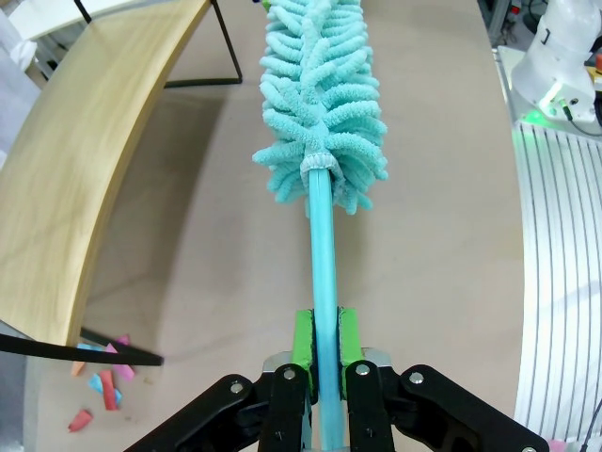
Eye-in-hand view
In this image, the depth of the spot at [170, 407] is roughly 32 cm.
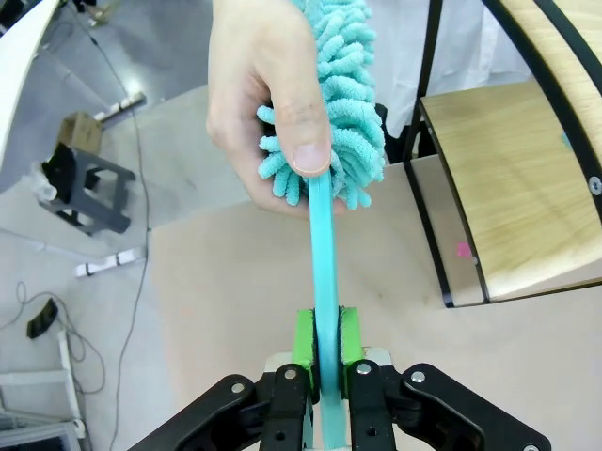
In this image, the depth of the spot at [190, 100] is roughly 170 cm.
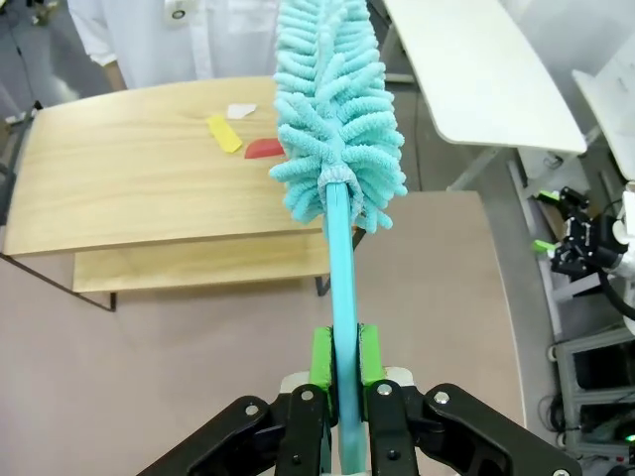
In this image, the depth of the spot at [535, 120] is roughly 92 cm.
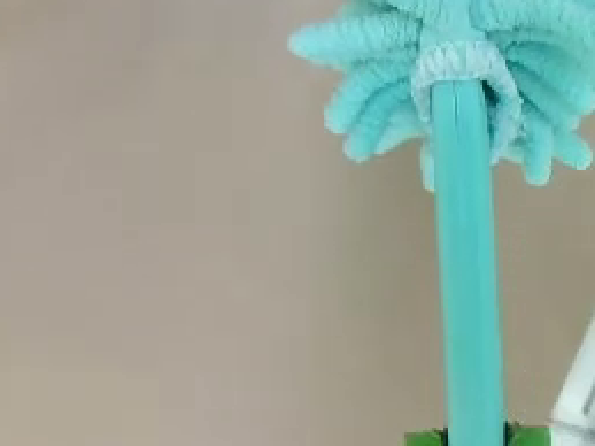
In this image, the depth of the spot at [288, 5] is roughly 43 cm.
